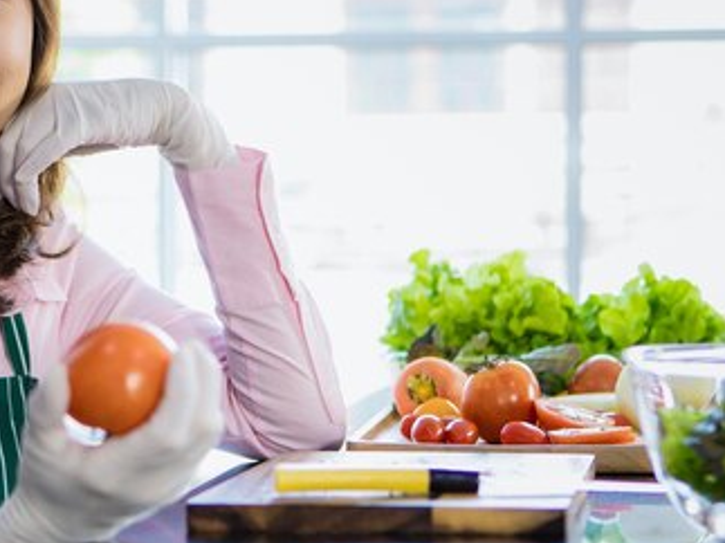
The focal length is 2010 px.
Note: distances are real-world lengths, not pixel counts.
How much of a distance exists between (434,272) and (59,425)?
1902mm

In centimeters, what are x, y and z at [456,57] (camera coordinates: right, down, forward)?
(28, -65, 608)

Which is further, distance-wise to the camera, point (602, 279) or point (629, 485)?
point (602, 279)

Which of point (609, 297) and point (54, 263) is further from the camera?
point (609, 297)

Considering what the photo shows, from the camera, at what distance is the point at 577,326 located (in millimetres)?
2785

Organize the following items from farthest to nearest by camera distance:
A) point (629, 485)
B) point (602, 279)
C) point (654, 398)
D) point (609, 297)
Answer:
point (602, 279) → point (609, 297) → point (629, 485) → point (654, 398)

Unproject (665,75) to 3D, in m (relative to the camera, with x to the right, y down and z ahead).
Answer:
(0.89, -0.58, 5.98)

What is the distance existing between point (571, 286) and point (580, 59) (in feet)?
2.19

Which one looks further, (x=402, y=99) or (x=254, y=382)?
(x=402, y=99)

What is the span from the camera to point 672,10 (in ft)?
19.6

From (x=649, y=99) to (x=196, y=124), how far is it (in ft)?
13.7

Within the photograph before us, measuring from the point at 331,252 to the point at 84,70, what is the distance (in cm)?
95

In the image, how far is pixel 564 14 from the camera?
5.94 metres

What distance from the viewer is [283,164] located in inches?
243

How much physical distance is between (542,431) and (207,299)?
432 centimetres

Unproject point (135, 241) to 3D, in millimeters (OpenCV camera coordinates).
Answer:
(-702, -94, 6204)

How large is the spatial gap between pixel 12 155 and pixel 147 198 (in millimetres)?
4360

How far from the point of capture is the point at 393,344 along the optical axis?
2835 millimetres

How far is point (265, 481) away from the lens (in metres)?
1.67

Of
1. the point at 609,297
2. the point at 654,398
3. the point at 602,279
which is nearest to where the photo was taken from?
the point at 654,398

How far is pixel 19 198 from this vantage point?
1865mm

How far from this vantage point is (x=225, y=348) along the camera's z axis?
2.07 metres

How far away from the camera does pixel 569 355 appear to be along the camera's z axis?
2.49 meters
